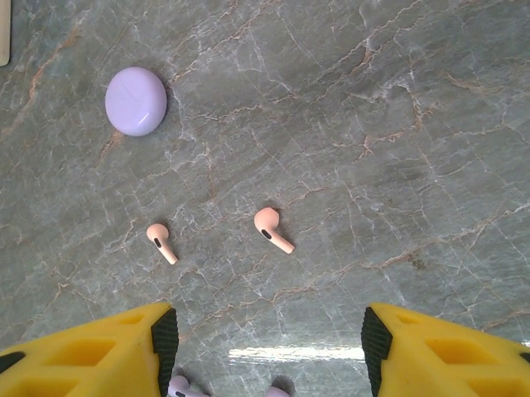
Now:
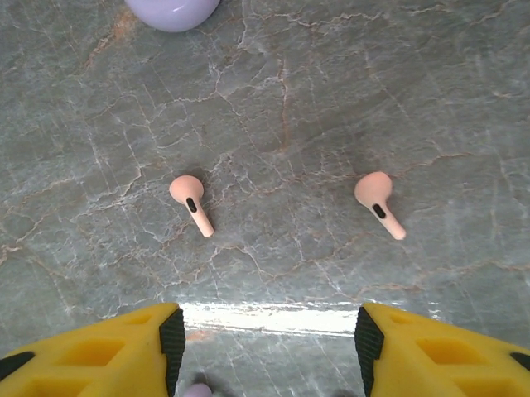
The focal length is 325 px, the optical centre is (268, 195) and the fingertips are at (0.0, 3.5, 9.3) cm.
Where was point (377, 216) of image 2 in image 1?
[266, 238]
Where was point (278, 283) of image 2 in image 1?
[221, 293]
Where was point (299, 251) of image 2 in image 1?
[231, 268]
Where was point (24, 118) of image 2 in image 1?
[68, 198]
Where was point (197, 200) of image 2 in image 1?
[161, 239]
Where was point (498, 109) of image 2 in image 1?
[339, 155]
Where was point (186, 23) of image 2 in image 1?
[147, 129]
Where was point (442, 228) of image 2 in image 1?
[320, 242]
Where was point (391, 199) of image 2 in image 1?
[282, 225]
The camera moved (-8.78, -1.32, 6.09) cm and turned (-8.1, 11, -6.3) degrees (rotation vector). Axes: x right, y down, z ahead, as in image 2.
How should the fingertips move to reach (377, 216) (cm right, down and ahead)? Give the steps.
Match in image 1: (266, 238)
Lens distortion: small
Corrected for the turn = (266, 238) rotated by (8.1, -11, 6.3) degrees = (201, 188)
Shift in x = 201 - 377 = -176 px
Pixels from centre = 201 - 268 = -67 px
Depth = (focal length * move right - pixels from centre * move ahead) / shift = (325 * (-8.78) - (-67) * 6.09) / (-176) = (-2853.5 - (-408.03)) / (-176) = -2445.47 / (-176) = 13.9 cm
Right of the camera = (x - centre x) * depth / focal length = (377 - 268) * 13.9 / 325 = 4.7 cm
Down from the camera = (y - centre y) * depth / focal length = (216 - 195) * 13.9 / 325 = 0.9 cm
From the fingertips = (right, down, depth) - fingertips = (4.7, 0.9, 13.9) - (0.0, 3.5, 9.3) = (4.7, -2.6, 4.6) cm
If I closed now, would that point be between the fingertips? no
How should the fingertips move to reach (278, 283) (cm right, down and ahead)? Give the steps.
Match in image 1: (221, 293)
Lens distortion: small
Corrected for the turn = (221, 293) rotated by (8.1, -11, 6.3) degrees = (149, 239)
Shift in x = 149 - 278 = -129 px
Pixels from centre = 149 - 268 = -119 px
Depth = (focal length * move right - pixels from centre * move ahead) / shift = (325 * (-8.78) - (-119) * 6.09) / (-129) = (-2853.5 - (-724.71)) / (-129) = -2128.79 / (-129) = 16.5 cm
Right of the camera = (x - centre x) * depth / focal length = (278 - 268) * 16.5 / 325 = 0.5 cm
Down from the camera = (y - centre y) * depth / focal length = (283 - 195) * 16.5 / 325 = 4.5 cm
From the fingertips = (right, down, depth) - fingertips = (0.5, 4.5, 16.5) - (0.0, 3.5, 9.3) = (0.5, 1.0, 7.2) cm
If I closed now, would that point be between the fingertips? no
